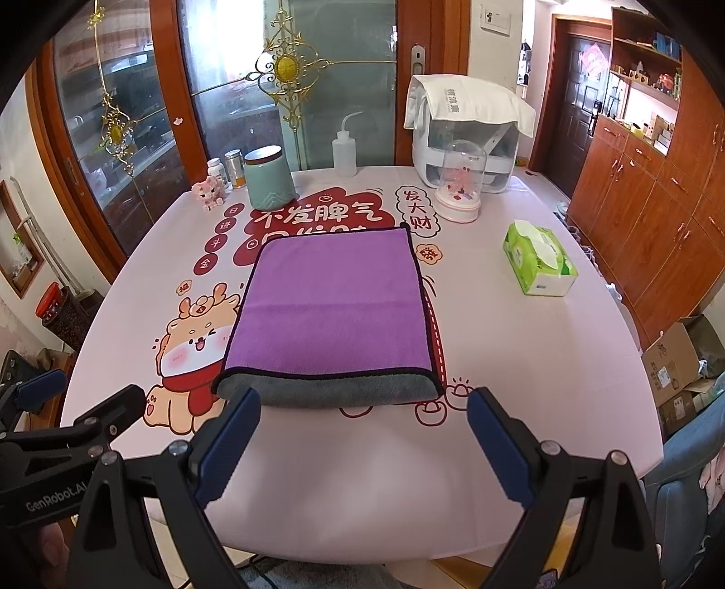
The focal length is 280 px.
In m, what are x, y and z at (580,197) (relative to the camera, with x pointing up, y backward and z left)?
(0.917, -1.589, -1.750)

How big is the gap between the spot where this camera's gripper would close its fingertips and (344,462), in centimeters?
20.7

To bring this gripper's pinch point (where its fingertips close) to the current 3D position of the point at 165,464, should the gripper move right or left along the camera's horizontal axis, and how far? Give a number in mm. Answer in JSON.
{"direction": "left", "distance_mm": 63}

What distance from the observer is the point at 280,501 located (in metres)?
0.251

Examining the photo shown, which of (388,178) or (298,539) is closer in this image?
(298,539)

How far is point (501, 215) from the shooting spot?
578 mm

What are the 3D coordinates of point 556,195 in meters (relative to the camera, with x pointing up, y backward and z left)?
(1.209, -2.204, -2.024)

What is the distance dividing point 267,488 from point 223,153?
90.1 cm

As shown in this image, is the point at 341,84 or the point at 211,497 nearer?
the point at 211,497

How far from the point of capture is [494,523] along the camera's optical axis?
223mm

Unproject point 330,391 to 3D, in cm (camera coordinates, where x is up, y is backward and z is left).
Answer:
(-9.7, -32.2, 4.0)

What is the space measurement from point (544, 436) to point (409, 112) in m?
0.782

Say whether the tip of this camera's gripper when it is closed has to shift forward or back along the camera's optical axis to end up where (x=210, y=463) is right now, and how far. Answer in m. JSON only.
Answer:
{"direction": "back", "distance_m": 0.061}

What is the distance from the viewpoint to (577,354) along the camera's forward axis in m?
0.350

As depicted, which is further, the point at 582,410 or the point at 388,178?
the point at 388,178

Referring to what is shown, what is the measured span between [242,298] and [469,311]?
1.218 feet

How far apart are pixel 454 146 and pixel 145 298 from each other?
2.331 feet

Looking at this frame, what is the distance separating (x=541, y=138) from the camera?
222.7cm

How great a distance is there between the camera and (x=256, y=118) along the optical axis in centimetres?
62.9

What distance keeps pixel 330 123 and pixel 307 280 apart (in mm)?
550

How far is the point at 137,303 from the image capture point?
1.449 feet

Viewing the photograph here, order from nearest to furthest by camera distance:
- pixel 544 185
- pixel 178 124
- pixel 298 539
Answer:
pixel 298 539, pixel 178 124, pixel 544 185

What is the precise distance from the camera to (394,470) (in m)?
0.276

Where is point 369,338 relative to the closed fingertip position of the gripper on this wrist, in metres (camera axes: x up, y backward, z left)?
(-0.001, -0.251, -0.006)

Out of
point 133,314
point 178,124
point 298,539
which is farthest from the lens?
point 178,124

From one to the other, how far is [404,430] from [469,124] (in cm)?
64.5

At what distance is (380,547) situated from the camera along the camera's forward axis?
21.9 centimetres
